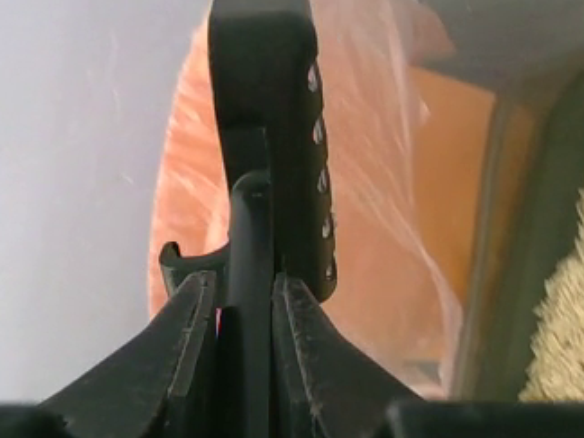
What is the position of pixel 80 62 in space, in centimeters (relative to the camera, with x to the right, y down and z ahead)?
(-22.3, -16.5, 72.9)

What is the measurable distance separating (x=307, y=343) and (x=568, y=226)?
0.378 m

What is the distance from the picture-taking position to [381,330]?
1.434 feet

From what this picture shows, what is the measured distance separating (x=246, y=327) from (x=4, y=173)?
0.680 metres

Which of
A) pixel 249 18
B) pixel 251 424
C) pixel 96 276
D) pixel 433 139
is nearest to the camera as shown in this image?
pixel 251 424

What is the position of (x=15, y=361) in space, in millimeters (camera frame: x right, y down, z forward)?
(-313, 161, 787)

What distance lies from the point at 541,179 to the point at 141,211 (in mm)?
478

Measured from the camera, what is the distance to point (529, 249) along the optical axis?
443mm

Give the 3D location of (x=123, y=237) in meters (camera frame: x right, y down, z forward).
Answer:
(-0.190, 0.020, 0.790)

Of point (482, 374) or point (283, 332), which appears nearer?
point (283, 332)

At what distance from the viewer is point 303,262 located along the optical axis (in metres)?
0.190

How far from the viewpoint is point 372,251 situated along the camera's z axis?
414mm

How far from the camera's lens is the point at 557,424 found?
0.034 meters

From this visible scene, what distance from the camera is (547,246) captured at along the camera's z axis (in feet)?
1.454

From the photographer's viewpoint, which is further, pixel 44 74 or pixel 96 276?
pixel 96 276

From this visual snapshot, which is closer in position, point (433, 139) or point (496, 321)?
point (433, 139)

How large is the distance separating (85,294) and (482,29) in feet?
1.645

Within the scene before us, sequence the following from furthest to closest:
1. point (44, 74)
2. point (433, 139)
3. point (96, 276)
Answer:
point (96, 276) → point (44, 74) → point (433, 139)

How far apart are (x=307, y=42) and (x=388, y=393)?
0.362 feet

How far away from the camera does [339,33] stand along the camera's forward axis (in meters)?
0.411

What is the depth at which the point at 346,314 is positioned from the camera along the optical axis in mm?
423

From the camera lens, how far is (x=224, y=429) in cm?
10.5

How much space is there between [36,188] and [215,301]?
0.668m
